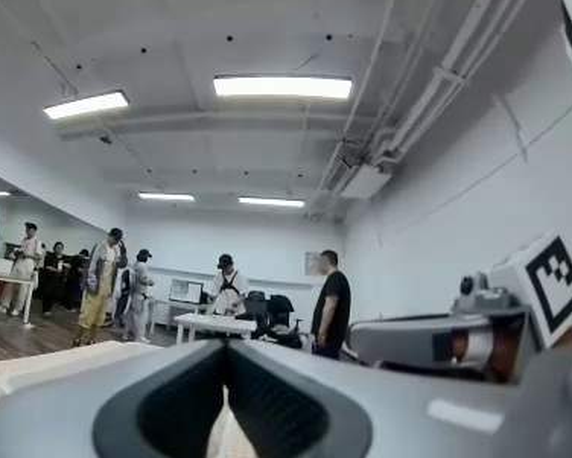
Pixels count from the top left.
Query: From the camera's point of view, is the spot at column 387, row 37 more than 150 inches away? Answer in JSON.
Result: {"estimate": false}
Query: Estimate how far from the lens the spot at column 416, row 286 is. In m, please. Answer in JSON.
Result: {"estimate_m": 2.944}
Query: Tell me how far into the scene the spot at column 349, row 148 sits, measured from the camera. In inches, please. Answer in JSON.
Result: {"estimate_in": 136.3}
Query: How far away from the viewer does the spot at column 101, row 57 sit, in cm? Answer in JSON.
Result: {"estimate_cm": 178.2}
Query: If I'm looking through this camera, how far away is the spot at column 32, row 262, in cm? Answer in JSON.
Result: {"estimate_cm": 229.0}
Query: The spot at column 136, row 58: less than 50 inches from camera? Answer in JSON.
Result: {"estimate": false}
